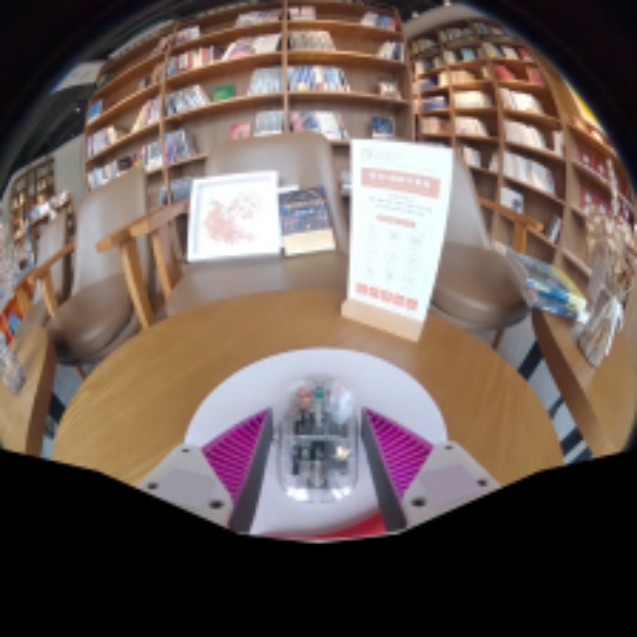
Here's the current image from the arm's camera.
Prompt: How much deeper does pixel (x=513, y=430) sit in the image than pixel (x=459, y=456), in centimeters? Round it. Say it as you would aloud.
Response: nine centimetres

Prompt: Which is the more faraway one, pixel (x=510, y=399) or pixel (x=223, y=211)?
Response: pixel (x=223, y=211)

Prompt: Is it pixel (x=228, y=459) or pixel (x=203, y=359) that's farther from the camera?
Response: pixel (x=203, y=359)

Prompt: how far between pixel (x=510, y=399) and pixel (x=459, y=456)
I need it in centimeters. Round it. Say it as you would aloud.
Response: nineteen centimetres

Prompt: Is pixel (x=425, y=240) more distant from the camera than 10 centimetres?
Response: yes

